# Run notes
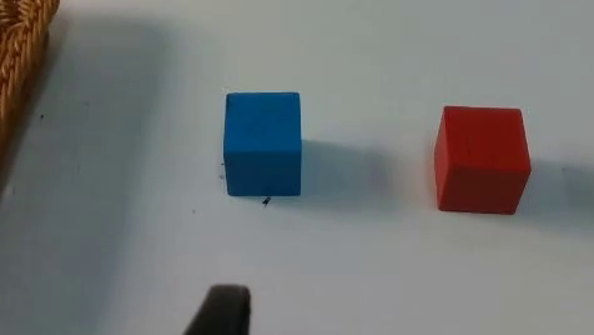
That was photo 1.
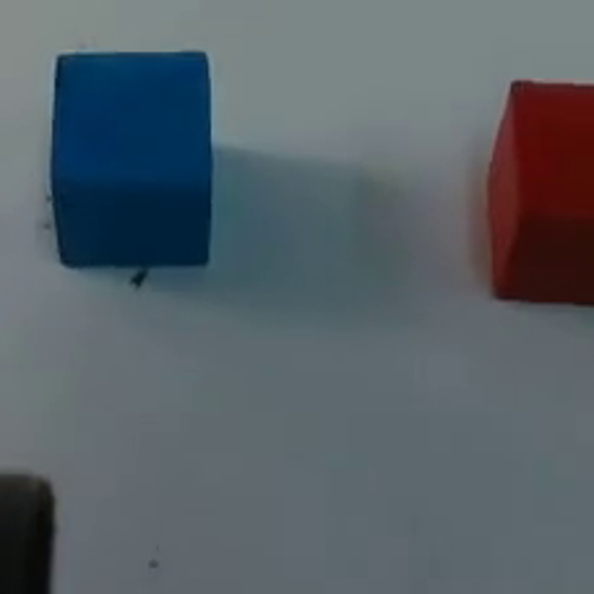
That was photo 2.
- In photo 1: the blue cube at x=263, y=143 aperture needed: 4.8 cm.
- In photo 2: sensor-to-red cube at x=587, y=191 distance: 46.5 cm.
